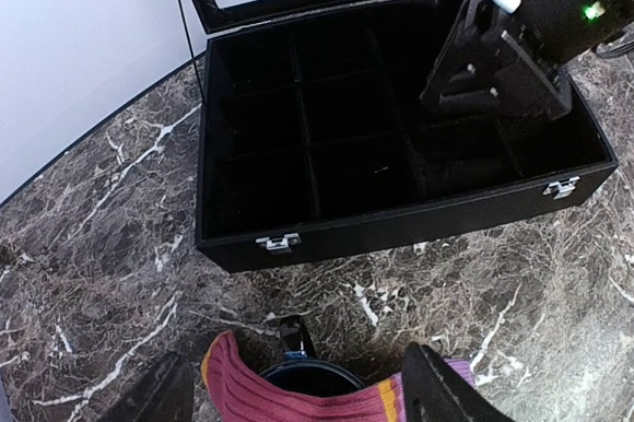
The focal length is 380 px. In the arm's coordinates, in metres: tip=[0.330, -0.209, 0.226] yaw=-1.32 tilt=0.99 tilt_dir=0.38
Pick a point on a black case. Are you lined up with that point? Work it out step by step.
Black case: pixel (326, 162)
Going straight down, the gripper lands at: (338, 373)
Gap right in the picture ≈ -0.002 m
Gap up in the picture ≈ 0.177 m
Picture right, in the arm's axes = (cos(yaw), sin(yaw)) = (cos(-1.32), sin(-1.32)) = (0.248, -0.969)
Picture up, in the arm's axes = (-sin(yaw), cos(yaw)) = (0.969, 0.248)
Move = gap right * picture right + gap up * picture up = -0.002 * (0.248, -0.969) + 0.177 * (0.969, 0.248) = (0.171, 0.046) m
Goal = tip + move = (0.330, -0.209) + (0.171, 0.046) = (0.501, -0.163) m
Distance to move = sqrt(0.171^2 + 0.046^2) = 0.177 m
Lined up (within 0.02 m)? 0.177 >= 0.02, so no
